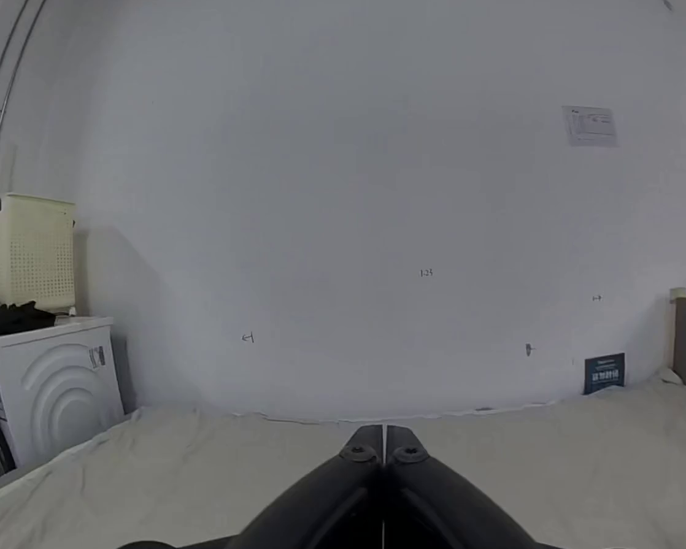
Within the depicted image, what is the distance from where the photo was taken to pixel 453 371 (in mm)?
1097

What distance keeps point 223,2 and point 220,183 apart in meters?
0.925

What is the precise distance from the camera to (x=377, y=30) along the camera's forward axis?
1.131 meters

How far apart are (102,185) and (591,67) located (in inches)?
86.06

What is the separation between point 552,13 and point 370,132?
96.9cm

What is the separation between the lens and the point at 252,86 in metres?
1.225

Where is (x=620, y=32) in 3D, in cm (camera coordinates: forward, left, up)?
(93.3, -115.6, 107.0)

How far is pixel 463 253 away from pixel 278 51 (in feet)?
3.488

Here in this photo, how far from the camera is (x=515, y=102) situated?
1.048m

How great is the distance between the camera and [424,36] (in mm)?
1100

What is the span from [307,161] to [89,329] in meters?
1.042

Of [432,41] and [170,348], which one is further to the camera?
[170,348]

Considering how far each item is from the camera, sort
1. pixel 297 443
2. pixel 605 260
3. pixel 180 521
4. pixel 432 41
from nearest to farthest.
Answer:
pixel 180 521, pixel 297 443, pixel 605 260, pixel 432 41

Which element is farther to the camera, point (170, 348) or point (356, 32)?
point (170, 348)

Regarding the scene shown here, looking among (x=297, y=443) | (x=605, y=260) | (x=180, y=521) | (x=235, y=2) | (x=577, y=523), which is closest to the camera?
(x=577, y=523)

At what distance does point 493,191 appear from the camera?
3.515 feet

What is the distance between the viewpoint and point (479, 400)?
1078 mm

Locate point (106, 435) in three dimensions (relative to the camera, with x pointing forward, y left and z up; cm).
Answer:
(87.2, 75.8, -49.4)

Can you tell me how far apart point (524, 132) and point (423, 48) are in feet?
1.612

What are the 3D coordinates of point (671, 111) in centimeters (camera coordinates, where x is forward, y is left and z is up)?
(90.2, -134.6, 70.2)

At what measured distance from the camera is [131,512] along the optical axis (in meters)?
0.532

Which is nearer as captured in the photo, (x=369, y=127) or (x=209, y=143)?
(x=369, y=127)

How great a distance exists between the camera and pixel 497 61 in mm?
1053
